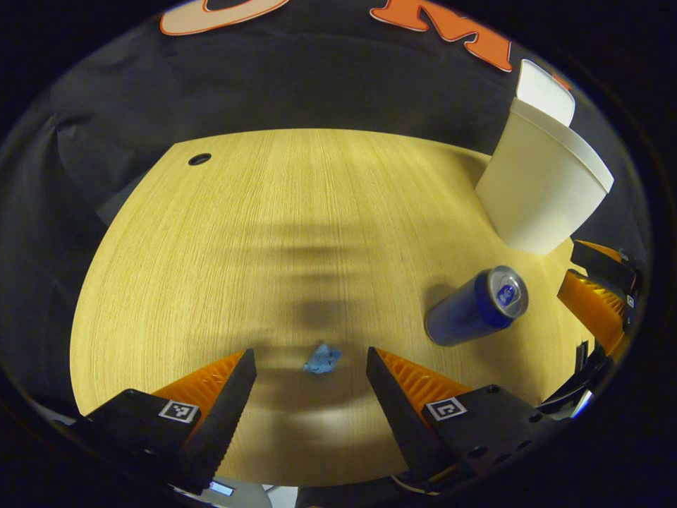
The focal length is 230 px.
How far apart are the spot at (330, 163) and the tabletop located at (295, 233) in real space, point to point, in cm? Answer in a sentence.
In the real scene, the spot at (330, 163) and the tabletop located at (295, 233) are separated by 15.9 centimeters, point to point.
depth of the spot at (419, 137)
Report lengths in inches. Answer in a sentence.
The depth of the spot at (419, 137) is 17.0 inches.
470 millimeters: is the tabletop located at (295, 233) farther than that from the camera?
No
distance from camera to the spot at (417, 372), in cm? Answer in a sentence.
Along the camera's viewing axis, the spot at (417, 372) is 10.5 centimeters out.
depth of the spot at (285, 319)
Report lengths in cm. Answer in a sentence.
Looking through the camera, the spot at (285, 319) is about 17.5 centimeters away.
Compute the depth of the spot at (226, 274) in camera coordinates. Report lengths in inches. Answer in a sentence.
The range from the camera to the spot at (226, 274) is 7.5 inches.
